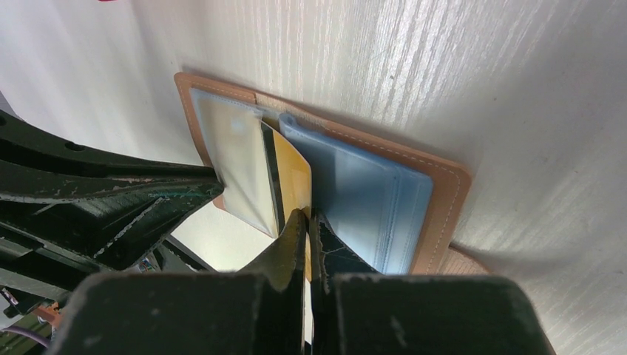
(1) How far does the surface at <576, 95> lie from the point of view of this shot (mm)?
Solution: Depth: 81 millimeters.
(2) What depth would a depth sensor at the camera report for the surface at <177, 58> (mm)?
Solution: 176 millimeters from the camera.
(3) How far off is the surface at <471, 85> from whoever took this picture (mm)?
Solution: The depth is 95 millimeters.
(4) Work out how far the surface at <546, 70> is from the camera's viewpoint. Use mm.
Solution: Around 82 millimeters.
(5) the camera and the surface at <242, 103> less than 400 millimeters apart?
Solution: yep
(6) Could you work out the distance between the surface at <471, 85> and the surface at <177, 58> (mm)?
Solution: They're about 152 millimeters apart.
